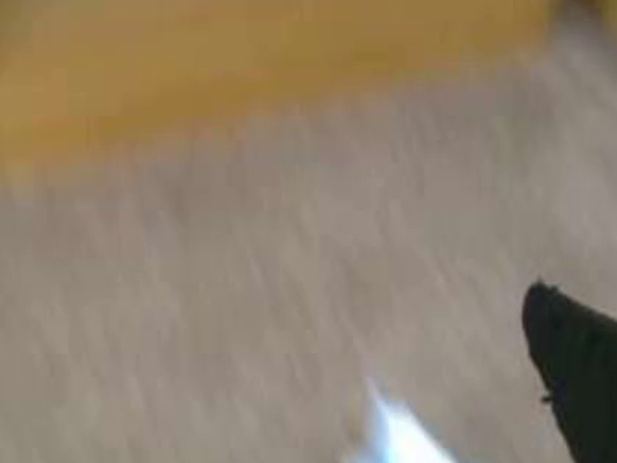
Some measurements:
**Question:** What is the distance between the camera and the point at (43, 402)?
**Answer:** 18.0 inches

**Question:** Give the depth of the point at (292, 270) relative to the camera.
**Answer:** 21.5 inches

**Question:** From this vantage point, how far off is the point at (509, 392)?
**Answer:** 19.9 inches

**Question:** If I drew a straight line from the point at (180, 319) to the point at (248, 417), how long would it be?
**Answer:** 3.1 inches

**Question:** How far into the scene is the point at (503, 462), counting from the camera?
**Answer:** 18.8 inches

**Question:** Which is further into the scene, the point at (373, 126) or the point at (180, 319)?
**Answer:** the point at (373, 126)

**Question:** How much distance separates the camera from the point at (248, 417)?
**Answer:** 18.5 inches

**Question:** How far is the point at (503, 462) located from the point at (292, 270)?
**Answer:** 6.9 inches

